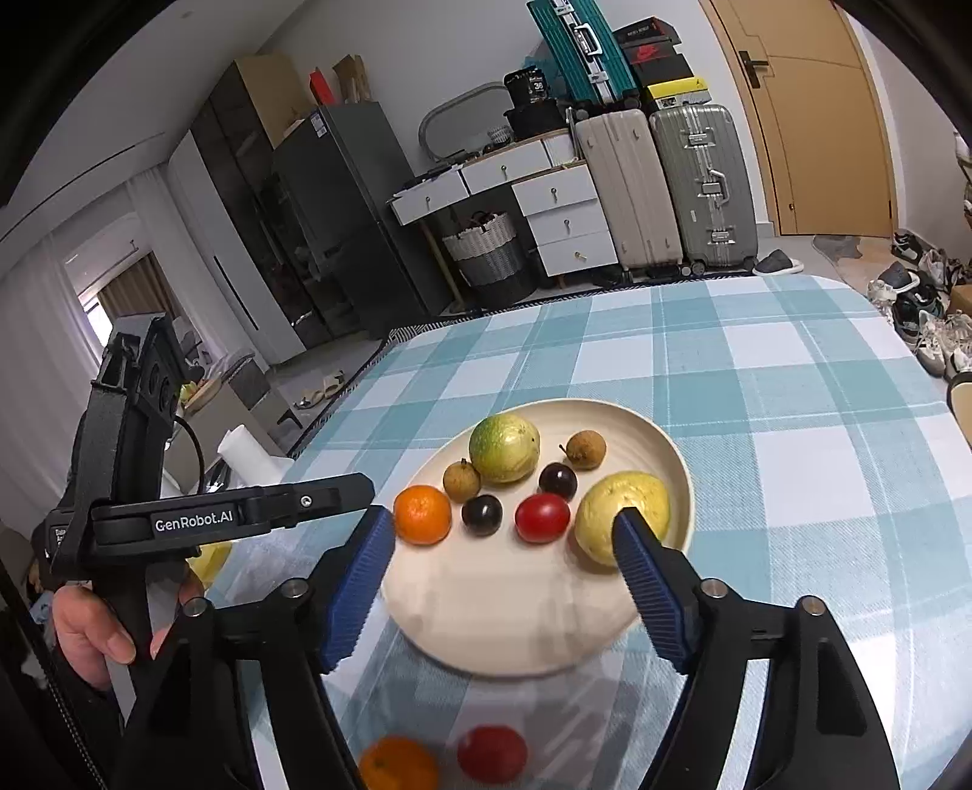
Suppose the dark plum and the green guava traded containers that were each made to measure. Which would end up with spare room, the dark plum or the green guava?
The dark plum
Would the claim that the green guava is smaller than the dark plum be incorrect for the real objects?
Yes
